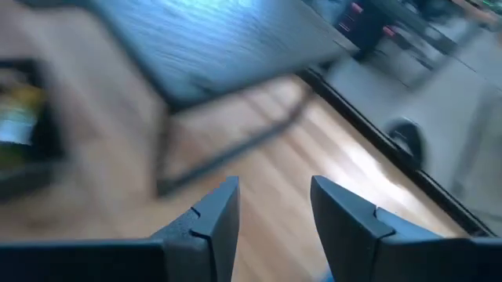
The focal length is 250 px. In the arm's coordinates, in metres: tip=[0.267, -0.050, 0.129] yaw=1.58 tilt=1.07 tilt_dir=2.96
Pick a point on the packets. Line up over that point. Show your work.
Packets: at (16, 117)
Going straight down, the gripper lands at: (210, 264)
Gap right in the image ≈ -0.174 m
Gap up in the image ≈ 0.084 m
Image right, in the arm's axes = (cos(yaw), sin(yaw)) = (cos(1.58), sin(1.58)) = (-0.009, 1.000)
Image up, in the arm's axes = (-sin(yaw), cos(yaw)) = (-1.000, -0.009)
Move = gap right * image right + gap up * image up = -0.174 * (-0.009, 1.000) + 0.084 * (-1.000, -0.009) = (-0.082, -0.175) m
Goal = tip + move = (0.267, -0.050) + (-0.082, -0.175) = (0.185, -0.225) m
Length of the move = sqrt((-0.082)^2 + (-0.175)^2) = 0.193 m
Lined up before the move (within 0.02 m)? 0.193 >= 0.02, so no
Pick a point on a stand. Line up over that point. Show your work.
Stand: at (212, 47)
Going straight down, the gripper lands at: (210, 264)
Gap right in the image ≈ -0.039 m
Gap up in the image ≈ 0.108 m
Image right, in the arm's axes = (cos(yaw), sin(yaw)) = (cos(1.58), sin(1.58)) = (-0.009, 1.000)
Image up, in the arm's axes = (-sin(yaw), cos(yaw)) = (-1.000, -0.009)
Move = gap right * image right + gap up * image up = -0.039 * (-0.009, 1.000) + 0.108 * (-1.000, -0.009) = (-0.108, -0.040) m
Goal = tip + move = (0.267, -0.050) + (-0.108, -0.040) = (0.159, -0.090) m
Length of the move = sqrt((-0.108)^2 + (-0.040)^2) = 0.115 m
Lined up before the move (within 0.02 m)? 0.115 >= 0.02, so no
